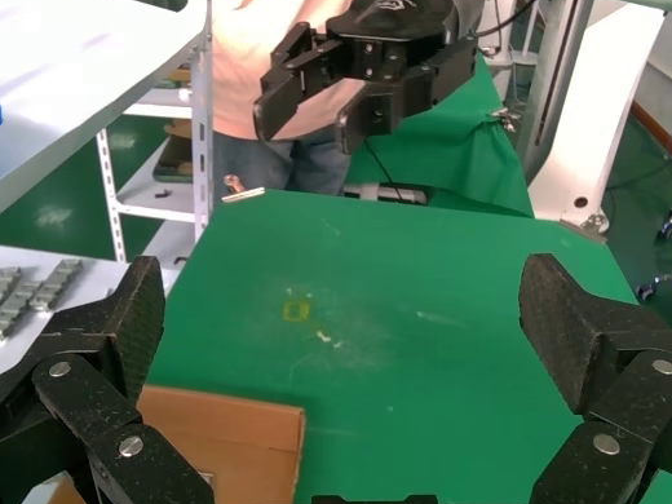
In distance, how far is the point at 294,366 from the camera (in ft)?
2.064

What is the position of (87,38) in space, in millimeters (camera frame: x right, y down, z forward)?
(-288, -248, 625)

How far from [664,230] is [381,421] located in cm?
256.1

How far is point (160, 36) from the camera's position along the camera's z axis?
25.99 inches

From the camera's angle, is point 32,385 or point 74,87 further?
point 74,87

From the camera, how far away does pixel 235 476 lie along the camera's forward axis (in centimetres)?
50.0

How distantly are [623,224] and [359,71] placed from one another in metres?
2.770

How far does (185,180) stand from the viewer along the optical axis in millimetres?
2000

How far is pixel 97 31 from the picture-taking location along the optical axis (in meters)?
0.646

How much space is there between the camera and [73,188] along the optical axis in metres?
2.472

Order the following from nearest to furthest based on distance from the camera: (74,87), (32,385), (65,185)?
1. (32,385)
2. (74,87)
3. (65,185)

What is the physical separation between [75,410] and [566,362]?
4.08 inches

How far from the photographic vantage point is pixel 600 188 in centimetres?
212.3

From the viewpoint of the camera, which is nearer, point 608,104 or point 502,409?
point 502,409

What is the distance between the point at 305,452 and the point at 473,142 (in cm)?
107.7

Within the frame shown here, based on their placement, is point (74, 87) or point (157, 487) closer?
point (157, 487)

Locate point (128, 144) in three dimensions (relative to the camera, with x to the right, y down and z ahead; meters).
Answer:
(-1.090, -0.567, 2.872)

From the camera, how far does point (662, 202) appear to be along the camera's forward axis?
3004 millimetres

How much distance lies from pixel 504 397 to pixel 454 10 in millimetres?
417

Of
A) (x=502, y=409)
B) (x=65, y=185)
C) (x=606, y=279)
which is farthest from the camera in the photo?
(x=65, y=185)

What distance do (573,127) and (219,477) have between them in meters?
1.851

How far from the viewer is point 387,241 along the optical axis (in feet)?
2.829

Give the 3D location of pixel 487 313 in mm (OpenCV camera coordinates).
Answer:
(194, 78, 739)
